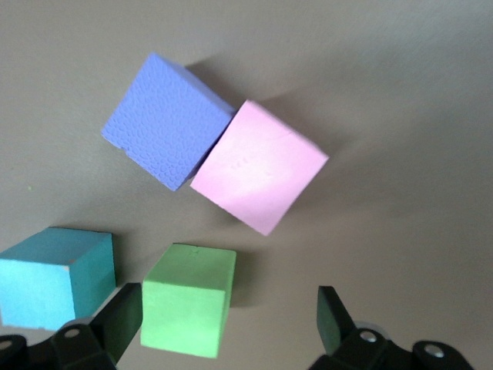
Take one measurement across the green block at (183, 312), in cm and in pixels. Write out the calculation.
True size ~ 8.2 cm
Edge pixels: (178, 352), (192, 246)
Apparent size = sqrt((192 - 178)**2 + (352 - 246)**2) = 107 px
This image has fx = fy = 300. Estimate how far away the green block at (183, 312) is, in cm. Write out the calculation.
Depth = focal length * true size / apparent size = 300 * 8.2 / 107 = 23.0 cm
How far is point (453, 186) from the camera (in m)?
0.233
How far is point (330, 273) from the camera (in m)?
0.263
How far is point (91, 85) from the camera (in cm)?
23.4
